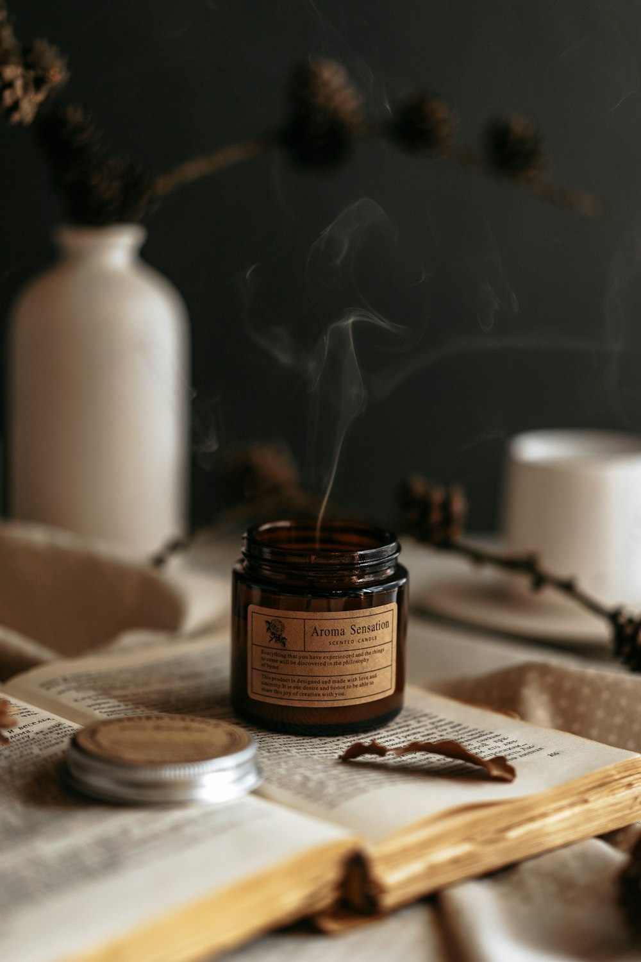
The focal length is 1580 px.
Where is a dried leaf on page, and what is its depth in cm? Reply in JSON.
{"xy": [442, 750], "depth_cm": 54.3}
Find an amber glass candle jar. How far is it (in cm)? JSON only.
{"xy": [318, 627], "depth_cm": 56.3}
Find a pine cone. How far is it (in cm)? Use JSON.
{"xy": [322, 113], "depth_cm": 83.4}
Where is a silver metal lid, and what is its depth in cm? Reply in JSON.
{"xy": [163, 759], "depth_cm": 50.6}
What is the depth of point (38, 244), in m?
1.01
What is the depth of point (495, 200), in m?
1.04
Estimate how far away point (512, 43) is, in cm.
99.0
